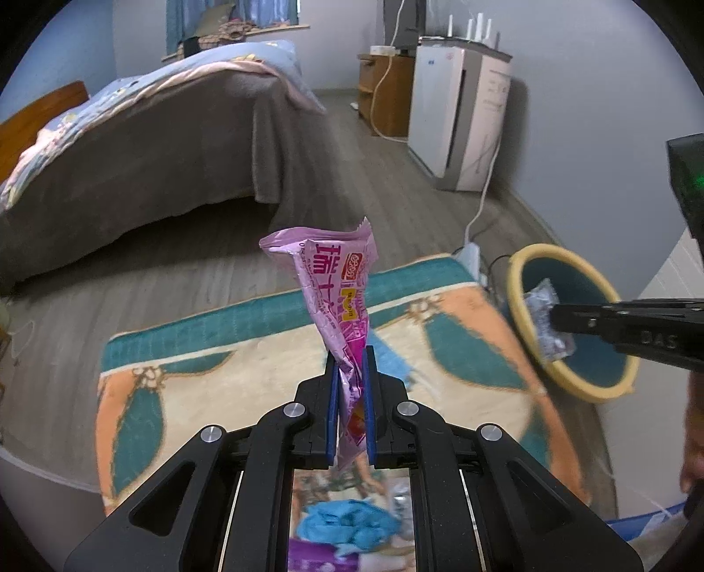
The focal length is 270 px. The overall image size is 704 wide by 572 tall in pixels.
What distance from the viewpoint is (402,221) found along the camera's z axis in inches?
31.64

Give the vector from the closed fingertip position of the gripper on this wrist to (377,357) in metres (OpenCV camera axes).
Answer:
(0.023, 0.027, 0.114)

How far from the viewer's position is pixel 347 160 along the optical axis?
110.2 centimetres

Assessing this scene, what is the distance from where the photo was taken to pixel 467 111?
70.7cm

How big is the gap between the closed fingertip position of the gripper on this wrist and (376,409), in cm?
5.6

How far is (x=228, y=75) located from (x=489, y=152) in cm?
89.5

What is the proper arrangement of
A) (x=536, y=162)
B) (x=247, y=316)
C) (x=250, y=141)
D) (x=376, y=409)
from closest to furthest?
(x=376, y=409), (x=247, y=316), (x=250, y=141), (x=536, y=162)

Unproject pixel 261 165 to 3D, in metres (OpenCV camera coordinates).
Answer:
(-0.203, -0.280, 0.534)

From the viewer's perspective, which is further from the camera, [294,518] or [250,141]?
[250,141]

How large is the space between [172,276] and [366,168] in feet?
2.77

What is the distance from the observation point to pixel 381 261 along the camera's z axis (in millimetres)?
688

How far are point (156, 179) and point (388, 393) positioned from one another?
29.73 inches

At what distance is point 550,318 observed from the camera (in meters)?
0.15

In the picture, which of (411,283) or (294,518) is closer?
(294,518)

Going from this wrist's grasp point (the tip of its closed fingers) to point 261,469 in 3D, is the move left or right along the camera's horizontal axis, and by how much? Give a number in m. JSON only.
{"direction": "left", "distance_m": 0.020}

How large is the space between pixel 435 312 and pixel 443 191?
81.4 cm

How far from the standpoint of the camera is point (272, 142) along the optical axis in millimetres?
521

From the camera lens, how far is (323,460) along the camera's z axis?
2.42 inches

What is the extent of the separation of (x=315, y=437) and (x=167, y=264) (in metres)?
0.82

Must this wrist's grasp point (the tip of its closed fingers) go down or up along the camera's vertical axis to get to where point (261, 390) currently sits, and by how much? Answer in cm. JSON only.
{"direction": "down", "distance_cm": 6.2}

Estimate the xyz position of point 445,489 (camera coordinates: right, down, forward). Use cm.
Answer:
(1.9, 4.1, 4.3)

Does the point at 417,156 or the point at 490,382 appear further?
the point at 417,156

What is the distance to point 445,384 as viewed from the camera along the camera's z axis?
0.803 ft

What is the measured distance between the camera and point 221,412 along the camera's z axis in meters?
0.22

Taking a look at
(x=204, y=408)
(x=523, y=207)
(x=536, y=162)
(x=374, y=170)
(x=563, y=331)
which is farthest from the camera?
(x=374, y=170)

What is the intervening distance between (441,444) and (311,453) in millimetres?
34

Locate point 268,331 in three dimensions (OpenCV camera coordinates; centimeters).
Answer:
(-8.9, 4.3, 27.4)
